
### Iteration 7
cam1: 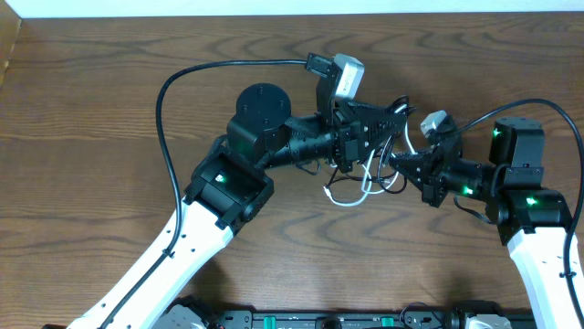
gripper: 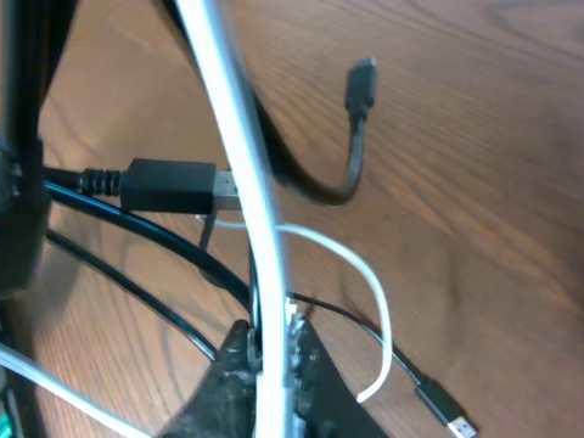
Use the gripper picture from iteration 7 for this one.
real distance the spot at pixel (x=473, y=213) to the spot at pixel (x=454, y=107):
0.119 meters
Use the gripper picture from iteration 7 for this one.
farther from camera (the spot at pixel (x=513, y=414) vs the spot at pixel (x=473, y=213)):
the spot at pixel (x=473, y=213)

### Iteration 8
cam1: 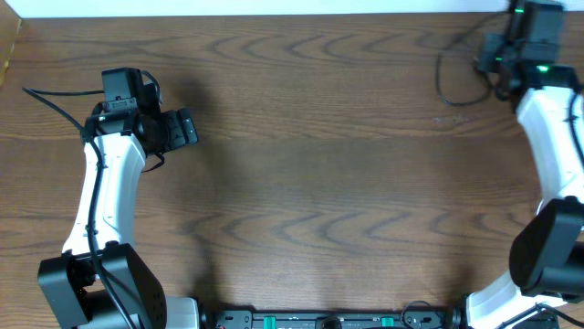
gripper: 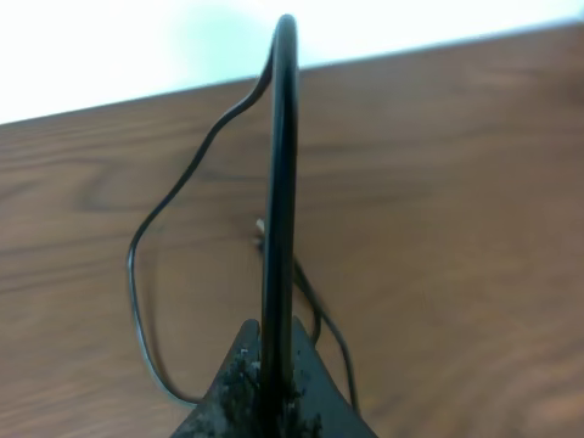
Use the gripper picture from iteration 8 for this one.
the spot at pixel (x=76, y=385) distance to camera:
0.266 meters
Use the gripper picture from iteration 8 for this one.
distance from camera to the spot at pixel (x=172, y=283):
0.302 meters
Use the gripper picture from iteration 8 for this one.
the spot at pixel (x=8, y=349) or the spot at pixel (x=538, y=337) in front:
the spot at pixel (x=8, y=349)
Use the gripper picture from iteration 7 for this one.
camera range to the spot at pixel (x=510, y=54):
0.401 meters
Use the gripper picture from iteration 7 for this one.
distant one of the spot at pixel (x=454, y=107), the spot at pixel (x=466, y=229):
the spot at pixel (x=454, y=107)
